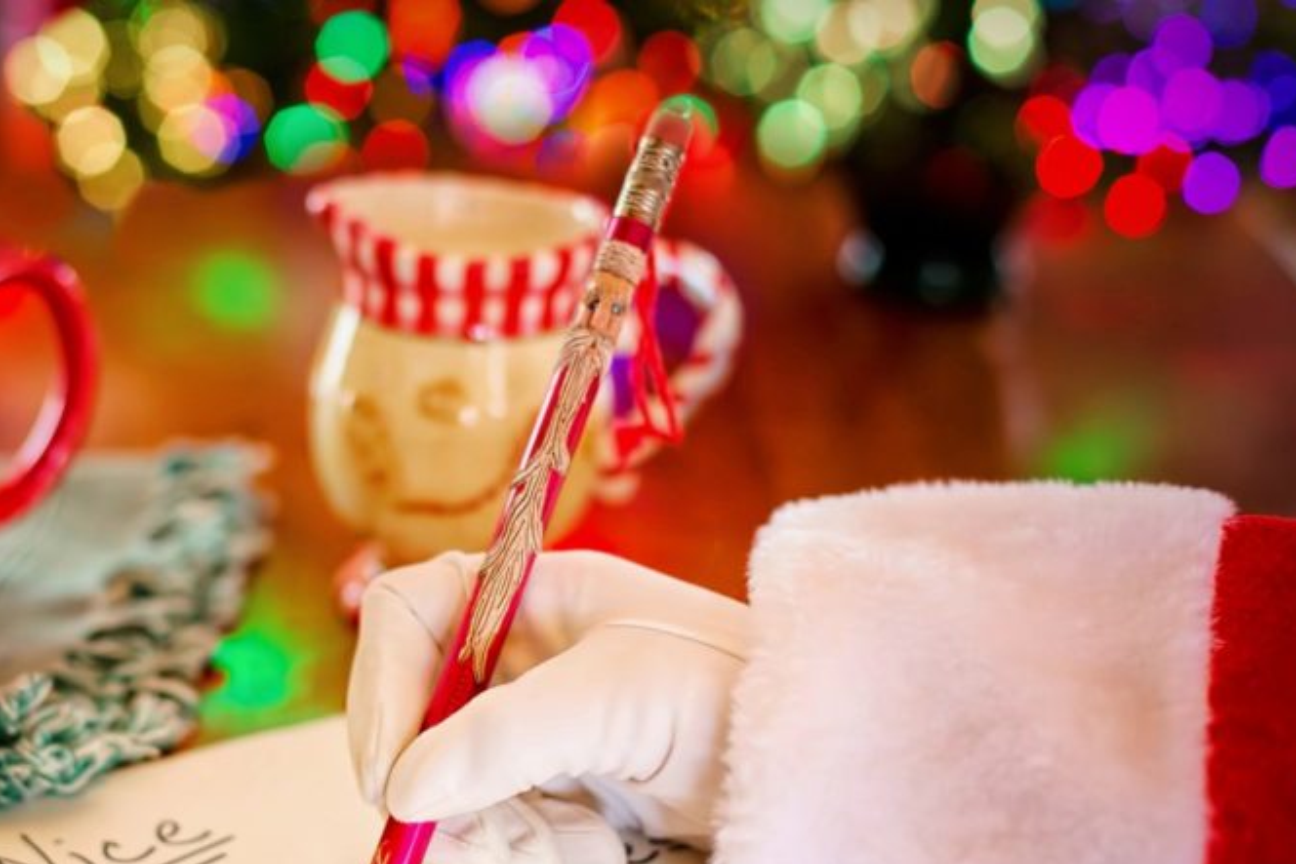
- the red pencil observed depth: 23 inches
